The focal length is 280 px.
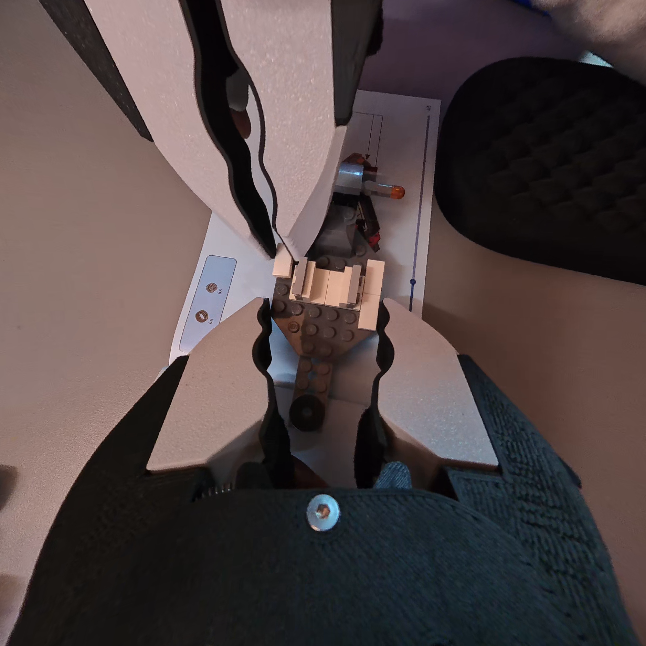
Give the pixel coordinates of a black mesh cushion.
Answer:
[549,162]

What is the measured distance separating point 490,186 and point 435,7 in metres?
0.164

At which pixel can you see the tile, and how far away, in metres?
[283,265], 0.124 metres

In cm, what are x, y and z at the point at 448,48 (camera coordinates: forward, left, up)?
(18.9, -8.6, 18.9)

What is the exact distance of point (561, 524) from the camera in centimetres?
5.1

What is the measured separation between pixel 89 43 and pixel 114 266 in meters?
0.105

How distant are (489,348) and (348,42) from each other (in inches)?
5.46

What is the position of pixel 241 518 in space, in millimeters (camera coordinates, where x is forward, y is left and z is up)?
(49, 14, -34)

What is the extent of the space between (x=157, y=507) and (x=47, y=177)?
21.4cm

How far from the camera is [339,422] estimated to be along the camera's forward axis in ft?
0.446

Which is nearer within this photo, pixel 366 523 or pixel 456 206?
pixel 366 523

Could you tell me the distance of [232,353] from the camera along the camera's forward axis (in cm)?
9.2

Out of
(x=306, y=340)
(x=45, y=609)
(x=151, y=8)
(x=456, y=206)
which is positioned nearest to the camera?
(x=45, y=609)

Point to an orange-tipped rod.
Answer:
[398,191]

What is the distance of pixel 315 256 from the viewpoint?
5.12 inches

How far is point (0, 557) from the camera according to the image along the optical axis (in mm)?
125

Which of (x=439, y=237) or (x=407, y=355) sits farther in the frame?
(x=439, y=237)

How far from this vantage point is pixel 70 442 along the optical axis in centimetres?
13.5

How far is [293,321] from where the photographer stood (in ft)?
0.411

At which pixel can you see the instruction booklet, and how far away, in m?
[399,241], 0.158 m

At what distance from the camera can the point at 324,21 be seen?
0.063 meters

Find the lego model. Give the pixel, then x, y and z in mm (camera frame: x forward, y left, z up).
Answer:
(317, 324), at (125, 3, -1)
